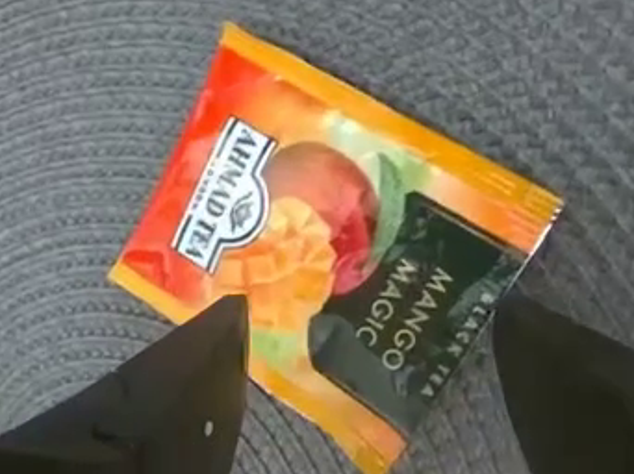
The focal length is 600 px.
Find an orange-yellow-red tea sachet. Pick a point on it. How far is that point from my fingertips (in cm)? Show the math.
Where the fingertips would meet: pixel (379, 321), depth ≈ 10.9 cm
Orange-yellow-red tea sachet: pixel (329, 213), depth ≈ 12.0 cm
Ahead = object depth - fingertip depth = 12.0 - 10.9 = 1.1 cm
Right of the fingertips ≈ -0.9 cm
Down from the fingertips ≈ -1.9 cm
Distance = sqrt(ahead^2 + right^2 + down^2) = sqrt(1.1^2 + (-0.9)^2 + (-1.9)^2) = 2.4 cm
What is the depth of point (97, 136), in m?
0.143
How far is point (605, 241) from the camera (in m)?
0.108
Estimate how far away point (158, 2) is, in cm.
13.5
